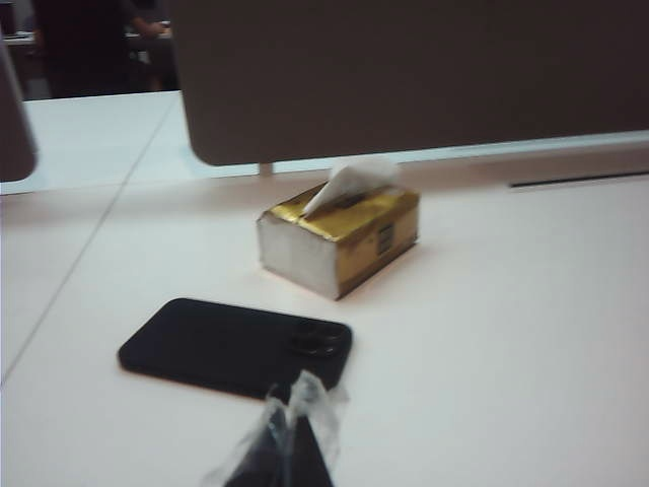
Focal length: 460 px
1. Which way, and how far, should the hand shift sideways to be centered on the black phone located at (224, 347), in cm?
7.2 centimeters left
2. What's the camera's distance to the black phone located at (224, 347), in cm?
33.6 centimeters
3. How deep is the gold tissue box located at (328, 251) relative to the fingertips, in the gripper's pointing direction, in cm?
26.8 centimeters
